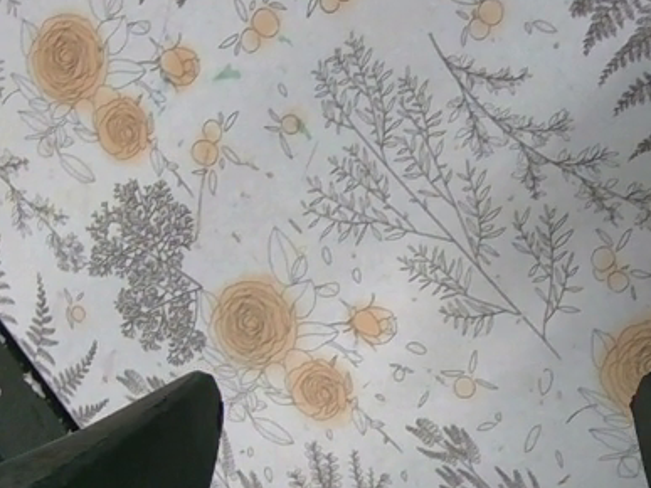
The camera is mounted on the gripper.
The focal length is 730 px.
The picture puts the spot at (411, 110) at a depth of 30 centimetres.
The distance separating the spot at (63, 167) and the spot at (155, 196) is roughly 5 centimetres.
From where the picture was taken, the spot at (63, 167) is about 36 centimetres away.
